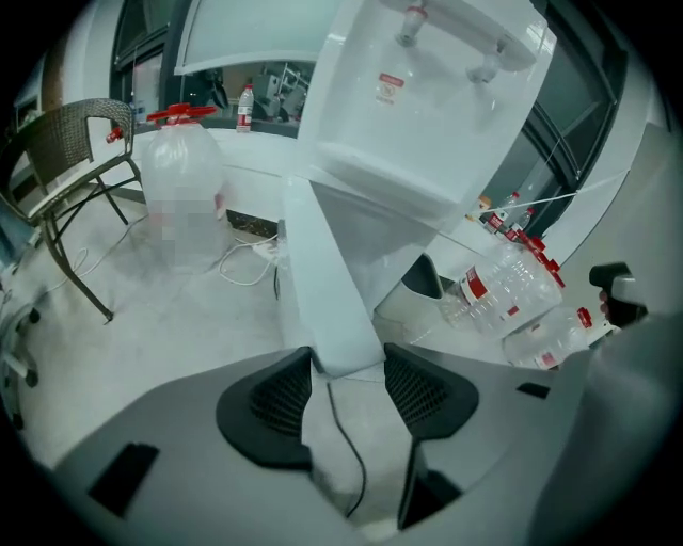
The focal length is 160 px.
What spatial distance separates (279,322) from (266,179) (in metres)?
0.505

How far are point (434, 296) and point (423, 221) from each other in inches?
14.55

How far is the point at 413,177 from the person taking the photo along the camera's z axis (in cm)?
20.9

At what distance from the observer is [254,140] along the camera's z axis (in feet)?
1.639

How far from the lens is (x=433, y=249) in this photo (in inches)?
24.59

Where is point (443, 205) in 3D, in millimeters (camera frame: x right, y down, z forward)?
(155, -101, 215)

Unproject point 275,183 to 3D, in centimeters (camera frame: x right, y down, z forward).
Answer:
(-24.6, -31.4, 51.8)

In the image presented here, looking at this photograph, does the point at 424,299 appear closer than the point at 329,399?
No

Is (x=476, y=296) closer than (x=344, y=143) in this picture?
No

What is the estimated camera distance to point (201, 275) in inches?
19.04

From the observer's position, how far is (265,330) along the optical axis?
0.452 meters

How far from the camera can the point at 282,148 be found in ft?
1.580

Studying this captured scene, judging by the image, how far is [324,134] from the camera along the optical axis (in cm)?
18.8

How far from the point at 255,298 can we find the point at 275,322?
0.377 ft

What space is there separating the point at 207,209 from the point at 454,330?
3.651ft

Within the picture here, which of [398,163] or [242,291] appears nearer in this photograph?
[398,163]

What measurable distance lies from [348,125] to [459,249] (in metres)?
0.669

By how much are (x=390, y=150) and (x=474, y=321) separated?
89.2 centimetres

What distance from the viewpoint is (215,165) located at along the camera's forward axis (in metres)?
0.369

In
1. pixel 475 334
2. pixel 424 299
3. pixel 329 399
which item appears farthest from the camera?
pixel 475 334

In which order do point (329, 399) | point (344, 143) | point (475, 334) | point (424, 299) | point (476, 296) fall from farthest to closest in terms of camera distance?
point (475, 334) > point (476, 296) > point (424, 299) > point (329, 399) > point (344, 143)

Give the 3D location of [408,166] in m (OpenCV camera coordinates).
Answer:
(0.098, -0.156, 0.208)

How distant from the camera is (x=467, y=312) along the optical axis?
617 millimetres
